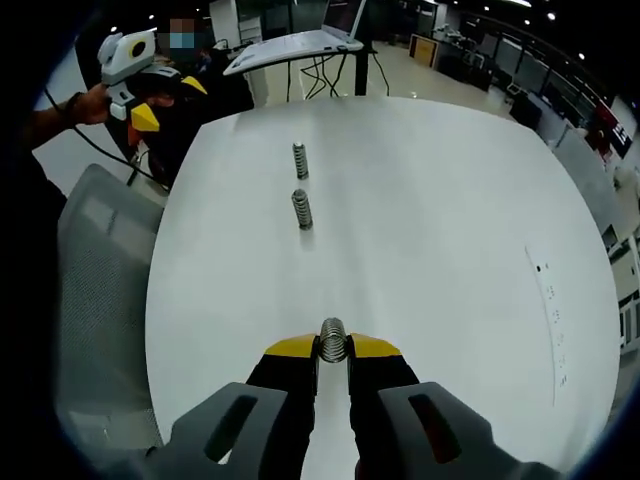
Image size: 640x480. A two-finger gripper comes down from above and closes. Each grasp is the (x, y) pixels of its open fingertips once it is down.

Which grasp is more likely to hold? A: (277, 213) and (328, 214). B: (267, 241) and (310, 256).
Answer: A

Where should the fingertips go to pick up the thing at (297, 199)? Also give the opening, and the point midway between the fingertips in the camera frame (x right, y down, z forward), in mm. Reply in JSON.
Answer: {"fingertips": [[281, 214], [324, 210]], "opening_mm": 46, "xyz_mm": [-27, -34, 223]}

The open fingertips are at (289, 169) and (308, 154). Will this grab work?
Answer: Yes

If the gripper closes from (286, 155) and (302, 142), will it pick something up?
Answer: No

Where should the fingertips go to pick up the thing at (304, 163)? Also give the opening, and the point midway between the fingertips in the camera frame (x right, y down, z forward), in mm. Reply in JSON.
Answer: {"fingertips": [[293, 169], [308, 155]], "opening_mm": 32, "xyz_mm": [-36, -107, 262]}

